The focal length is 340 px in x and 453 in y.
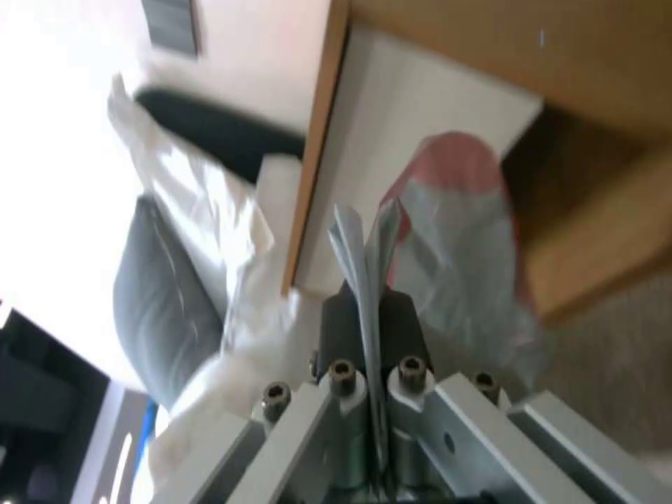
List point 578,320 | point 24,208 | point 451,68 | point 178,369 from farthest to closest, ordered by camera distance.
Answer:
point 24,208, point 178,369, point 578,320, point 451,68

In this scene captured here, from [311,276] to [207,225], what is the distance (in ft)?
1.151

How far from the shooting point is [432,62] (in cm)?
23.1

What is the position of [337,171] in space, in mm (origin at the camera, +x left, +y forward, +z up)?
(0, 308, 54)

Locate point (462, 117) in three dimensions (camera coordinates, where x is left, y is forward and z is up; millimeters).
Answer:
(-94, 257, 76)

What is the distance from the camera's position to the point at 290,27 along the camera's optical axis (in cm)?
59.4

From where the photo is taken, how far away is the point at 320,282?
472 millimetres

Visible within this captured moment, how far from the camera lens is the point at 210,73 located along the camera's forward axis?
684mm

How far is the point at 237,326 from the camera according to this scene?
604mm

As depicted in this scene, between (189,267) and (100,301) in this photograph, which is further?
(100,301)

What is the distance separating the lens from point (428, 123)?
10.36 inches

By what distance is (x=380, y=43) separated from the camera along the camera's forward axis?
0.223 meters

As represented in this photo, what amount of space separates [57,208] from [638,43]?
4.854ft

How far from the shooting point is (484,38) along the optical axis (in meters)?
0.236

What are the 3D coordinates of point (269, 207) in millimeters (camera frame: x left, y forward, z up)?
(137, 687, 67)

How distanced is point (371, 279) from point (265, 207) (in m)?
0.598

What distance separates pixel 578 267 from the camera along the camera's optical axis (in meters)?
0.441

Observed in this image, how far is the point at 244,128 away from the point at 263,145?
0.049 meters

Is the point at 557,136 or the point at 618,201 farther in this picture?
the point at 557,136

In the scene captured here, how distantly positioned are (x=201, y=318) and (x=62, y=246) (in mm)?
1038

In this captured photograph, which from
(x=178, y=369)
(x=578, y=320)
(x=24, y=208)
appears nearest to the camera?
(x=578, y=320)

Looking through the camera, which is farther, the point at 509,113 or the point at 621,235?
the point at 621,235

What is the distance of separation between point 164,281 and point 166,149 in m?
0.210
